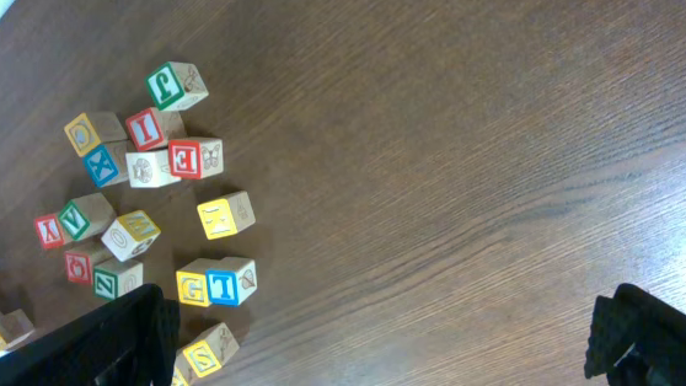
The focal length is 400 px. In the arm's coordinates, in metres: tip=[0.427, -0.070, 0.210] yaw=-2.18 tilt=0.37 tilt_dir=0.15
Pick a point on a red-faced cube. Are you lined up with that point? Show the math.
Red-faced cube: pixel (193, 151)
Going straight down, the gripper lands at: (440, 166)
Gap right in the image ≈ -0.193 m
Gap up in the image ≈ 0.008 m
Image right, in the arm's axes = (cos(yaw), sin(yaw)) = (cos(-2.18), sin(-2.18)) = (-0.572, -0.820)
Image up, in the arm's axes = (-sin(yaw), cos(yaw)) = (0.820, -0.572)
Move = gap right × image right + gap up × image up = -0.193 × (-0.572, -0.820) + 0.008 × (0.820, -0.572) = (0.117, 0.154) m
Goal = tip + move = (0.427, -0.070) + (0.117, 0.154) = (0.544, 0.084) m
Distance to move = √(0.117² + 0.154²) = 0.193 m
Lined up (within 0.02 m)? 0.193 ≥ 0.02, so no
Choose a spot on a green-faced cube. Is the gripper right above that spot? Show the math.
Green-faced cube: pixel (175, 84)
Going straight down, the gripper lands at: (440, 166)
Gap right in the image ≈ -0.206 m
Gap up in the image ≈ 0.061 m
Image right, in the arm's axes = (cos(yaw), sin(yaw)) = (cos(-2.18), sin(-2.18)) = (-0.572, -0.820)
Image up, in the arm's axes = (-sin(yaw), cos(yaw)) = (0.820, -0.572)
Move = gap right × image right + gap up × image up = -0.206 × (-0.572, -0.820) + 0.061 × (0.820, -0.572) = (0.168, 0.134) m
Goal = tip + move = (0.427, -0.070) + (0.168, 0.134) = (0.595, 0.064) m
Distance to move = √(0.168² + 0.134²) = 0.215 m
Lined up (within 0.02 m)? 0.215 ≥ 0.02, so no
